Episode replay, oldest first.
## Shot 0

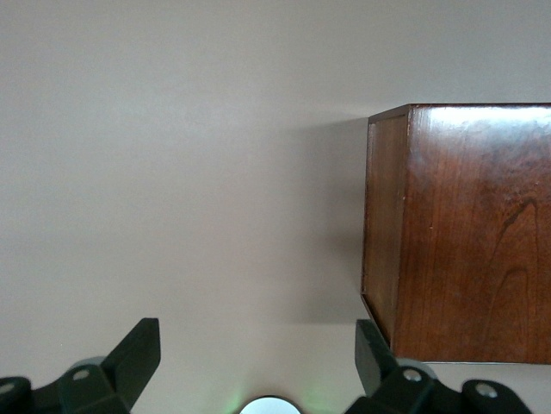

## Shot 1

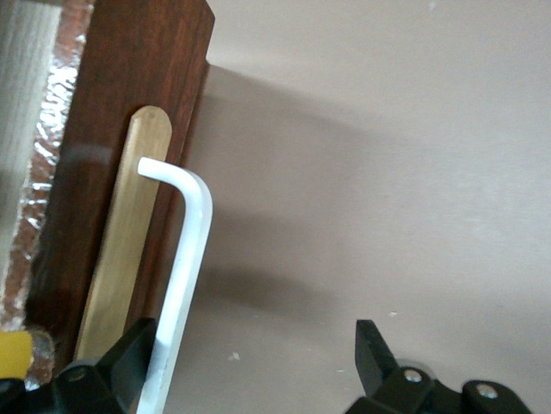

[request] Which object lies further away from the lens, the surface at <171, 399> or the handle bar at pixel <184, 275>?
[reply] The surface at <171, 399>
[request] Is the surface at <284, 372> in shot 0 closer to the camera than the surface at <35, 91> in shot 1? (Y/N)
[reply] N
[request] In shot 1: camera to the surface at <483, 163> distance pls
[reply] About 245 millimeters
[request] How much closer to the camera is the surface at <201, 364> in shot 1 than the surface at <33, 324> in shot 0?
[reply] 412 millimeters
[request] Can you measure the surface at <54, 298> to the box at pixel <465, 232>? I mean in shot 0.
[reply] About 768 millimeters
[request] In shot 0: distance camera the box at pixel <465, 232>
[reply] About 422 millimeters
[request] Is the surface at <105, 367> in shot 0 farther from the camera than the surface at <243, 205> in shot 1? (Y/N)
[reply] N
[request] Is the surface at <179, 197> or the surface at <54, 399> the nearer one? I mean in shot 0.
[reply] The surface at <54, 399>
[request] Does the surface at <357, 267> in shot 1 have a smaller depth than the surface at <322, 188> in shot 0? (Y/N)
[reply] Y
